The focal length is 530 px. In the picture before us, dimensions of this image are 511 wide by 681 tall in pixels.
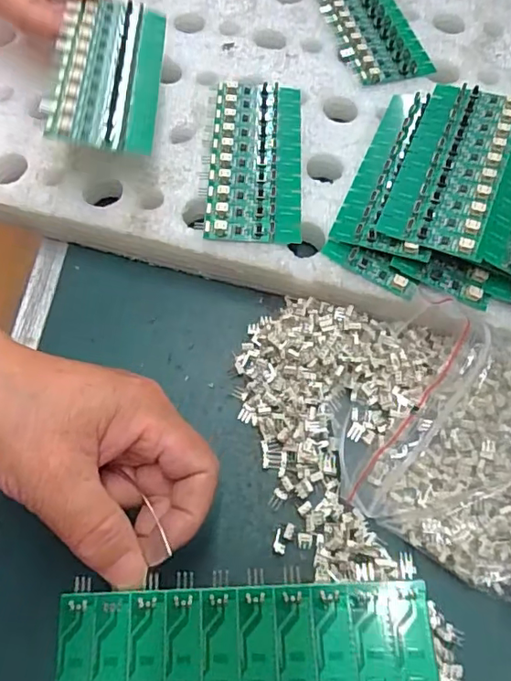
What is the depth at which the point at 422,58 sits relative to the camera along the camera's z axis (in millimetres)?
400

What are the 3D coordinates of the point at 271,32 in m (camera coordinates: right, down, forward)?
(0.013, -0.258, 0.415)

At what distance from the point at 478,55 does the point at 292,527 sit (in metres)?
0.38

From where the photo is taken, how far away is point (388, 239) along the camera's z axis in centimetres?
31.7

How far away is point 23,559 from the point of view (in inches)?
11.90

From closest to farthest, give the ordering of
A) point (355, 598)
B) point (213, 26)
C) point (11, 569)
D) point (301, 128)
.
point (355, 598), point (11, 569), point (301, 128), point (213, 26)

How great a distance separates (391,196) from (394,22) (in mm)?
198

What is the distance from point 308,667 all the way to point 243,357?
17.0 centimetres

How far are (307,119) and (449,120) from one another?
99 millimetres

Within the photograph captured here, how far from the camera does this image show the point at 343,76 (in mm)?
394

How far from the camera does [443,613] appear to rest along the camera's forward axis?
11.25 inches

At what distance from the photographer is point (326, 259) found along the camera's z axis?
1.089 feet

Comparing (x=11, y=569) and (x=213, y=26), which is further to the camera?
(x=213, y=26)

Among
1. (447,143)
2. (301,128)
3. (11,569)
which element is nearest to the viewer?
(11,569)

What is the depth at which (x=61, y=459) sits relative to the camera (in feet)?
0.69

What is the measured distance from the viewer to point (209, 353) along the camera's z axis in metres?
0.34

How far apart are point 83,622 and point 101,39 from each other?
1.094 feet

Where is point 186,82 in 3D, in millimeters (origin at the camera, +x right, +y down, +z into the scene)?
(-54, -201, 390)

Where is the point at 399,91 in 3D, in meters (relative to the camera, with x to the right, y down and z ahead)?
(0.109, -0.190, 0.383)

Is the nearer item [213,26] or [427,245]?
[427,245]

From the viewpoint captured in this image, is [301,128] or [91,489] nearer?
[91,489]

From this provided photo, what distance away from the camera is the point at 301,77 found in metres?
0.39

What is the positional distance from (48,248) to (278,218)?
0.16 metres
